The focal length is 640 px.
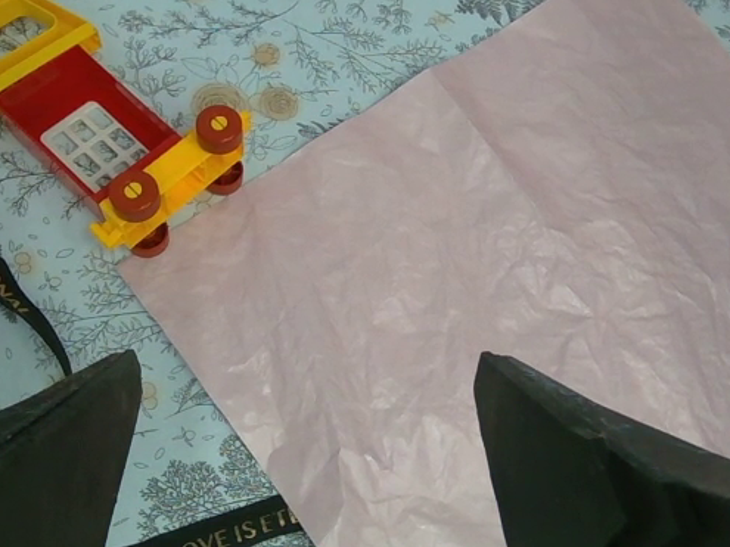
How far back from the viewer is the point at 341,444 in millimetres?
382

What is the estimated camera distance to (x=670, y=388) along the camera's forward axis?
0.46 meters

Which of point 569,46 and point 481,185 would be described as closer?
point 481,185

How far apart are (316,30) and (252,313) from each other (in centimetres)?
22.1

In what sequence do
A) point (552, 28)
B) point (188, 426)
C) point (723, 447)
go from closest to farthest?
point (188, 426), point (723, 447), point (552, 28)

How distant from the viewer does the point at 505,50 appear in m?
0.51

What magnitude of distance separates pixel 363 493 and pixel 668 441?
1.008 ft

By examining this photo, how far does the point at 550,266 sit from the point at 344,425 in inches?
7.46

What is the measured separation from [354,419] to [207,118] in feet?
0.66

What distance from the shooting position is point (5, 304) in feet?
1.14

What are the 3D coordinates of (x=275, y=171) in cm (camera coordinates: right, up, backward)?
(-6.1, 6.8, -42.6)

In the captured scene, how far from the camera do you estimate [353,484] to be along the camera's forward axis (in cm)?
37.7

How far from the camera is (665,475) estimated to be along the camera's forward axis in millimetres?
78

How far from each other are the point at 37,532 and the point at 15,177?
1.136ft

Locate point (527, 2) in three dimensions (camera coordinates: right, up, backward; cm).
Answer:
(13.2, 22.2, -53.5)

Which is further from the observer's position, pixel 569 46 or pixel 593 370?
pixel 569 46

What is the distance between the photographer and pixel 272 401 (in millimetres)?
380

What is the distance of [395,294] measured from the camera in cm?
42.4

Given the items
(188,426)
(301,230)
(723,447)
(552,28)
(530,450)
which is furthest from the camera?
(552,28)

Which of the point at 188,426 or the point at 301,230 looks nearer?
the point at 188,426

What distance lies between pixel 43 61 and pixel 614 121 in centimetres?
41.9

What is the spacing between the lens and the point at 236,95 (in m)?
0.44

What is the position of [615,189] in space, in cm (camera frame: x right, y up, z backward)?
(19.0, 6.4, -50.0)
